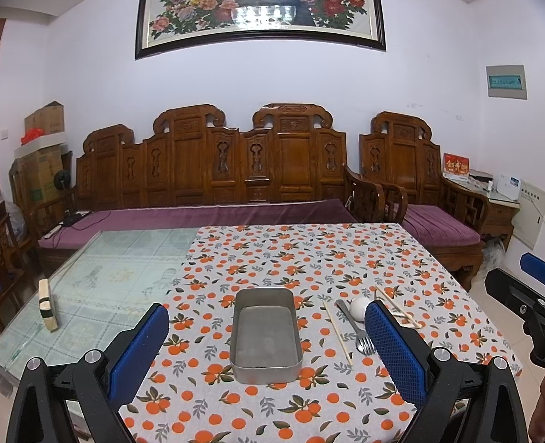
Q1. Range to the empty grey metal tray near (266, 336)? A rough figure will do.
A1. 45 centimetres

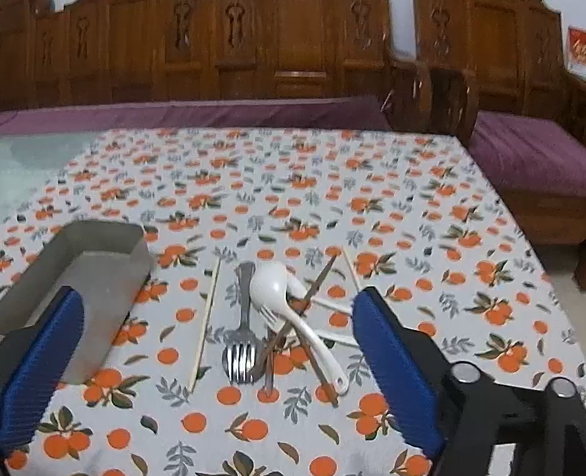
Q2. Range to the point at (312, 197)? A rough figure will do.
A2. 60 centimetres

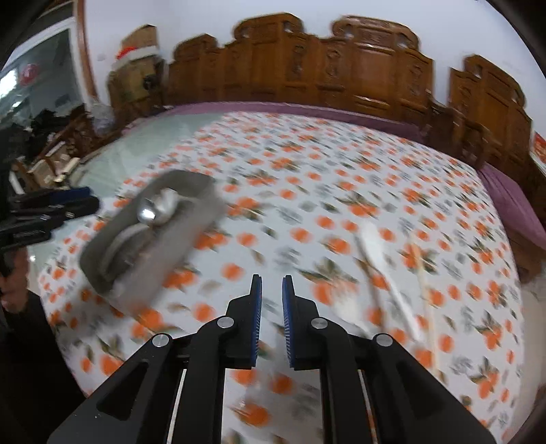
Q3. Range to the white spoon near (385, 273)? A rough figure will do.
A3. 21 centimetres

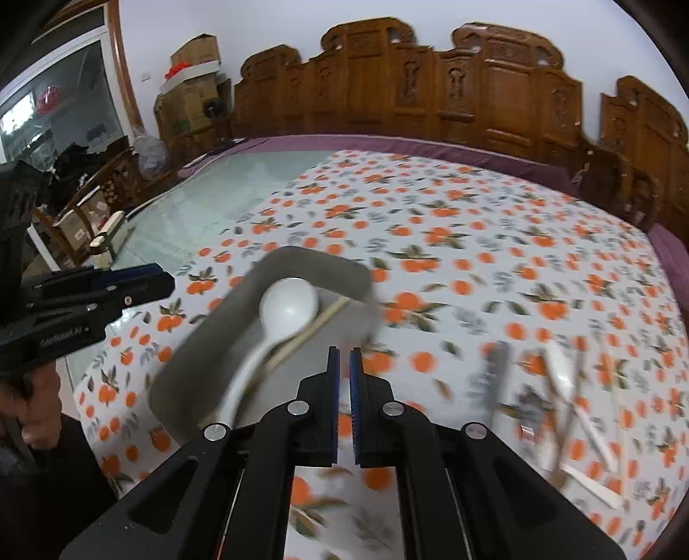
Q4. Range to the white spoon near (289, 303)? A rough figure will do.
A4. 25 centimetres

